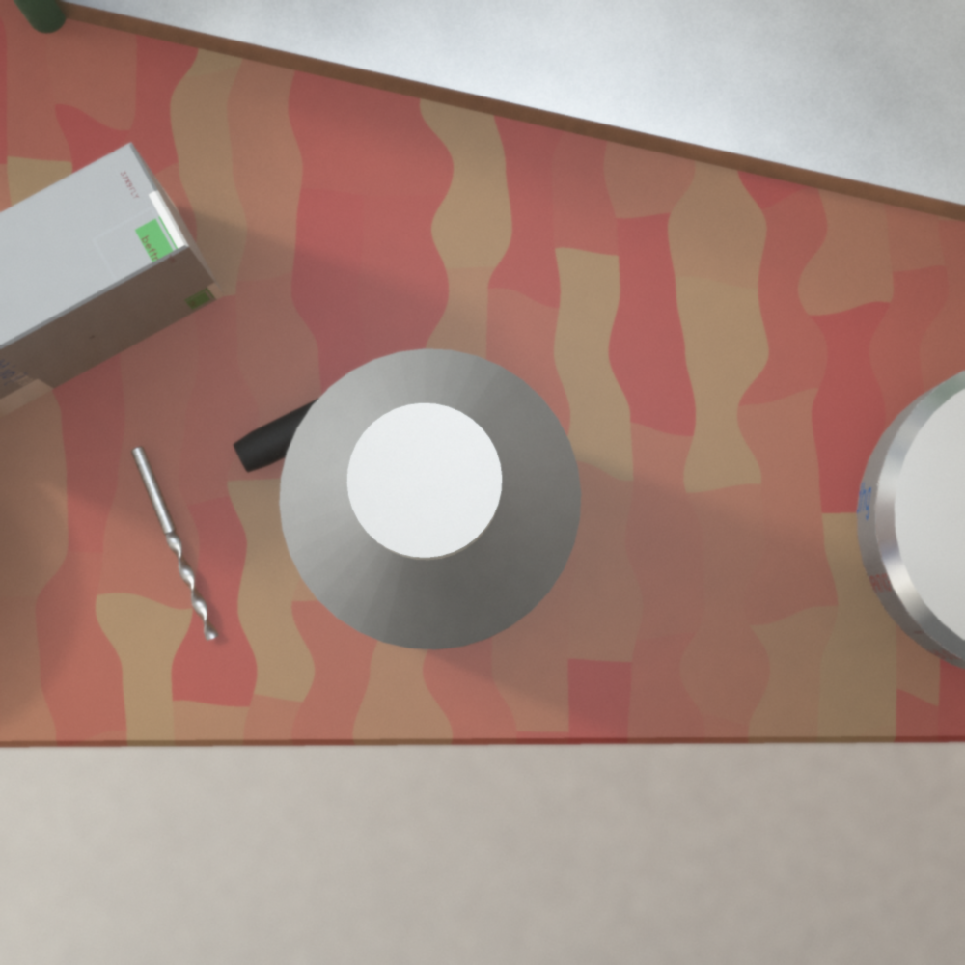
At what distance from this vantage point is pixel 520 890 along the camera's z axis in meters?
1.272

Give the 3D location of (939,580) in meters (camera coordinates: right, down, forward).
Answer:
(0.118, 0.025, 0.521)

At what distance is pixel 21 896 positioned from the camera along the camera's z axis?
1.271 meters

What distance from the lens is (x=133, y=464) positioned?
0.558m

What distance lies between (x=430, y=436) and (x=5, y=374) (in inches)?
6.59

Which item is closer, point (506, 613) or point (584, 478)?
point (506, 613)

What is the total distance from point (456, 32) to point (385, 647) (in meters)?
0.169

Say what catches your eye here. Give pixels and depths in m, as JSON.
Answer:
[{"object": "bottle", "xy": [430, 499], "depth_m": 0.391}]

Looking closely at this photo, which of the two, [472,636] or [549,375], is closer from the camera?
[472,636]

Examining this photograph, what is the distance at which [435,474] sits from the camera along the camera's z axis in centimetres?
39.1

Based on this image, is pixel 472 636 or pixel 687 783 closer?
pixel 472 636

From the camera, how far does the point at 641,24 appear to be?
1.804 feet

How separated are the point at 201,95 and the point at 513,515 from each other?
207 millimetres

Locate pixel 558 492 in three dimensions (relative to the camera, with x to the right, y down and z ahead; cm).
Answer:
(1.6, 0.2, 43.3)

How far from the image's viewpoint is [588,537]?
0.557m

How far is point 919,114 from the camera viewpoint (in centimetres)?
54.8

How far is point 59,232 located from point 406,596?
13.9 centimetres

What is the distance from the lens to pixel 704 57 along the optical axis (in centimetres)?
54.9
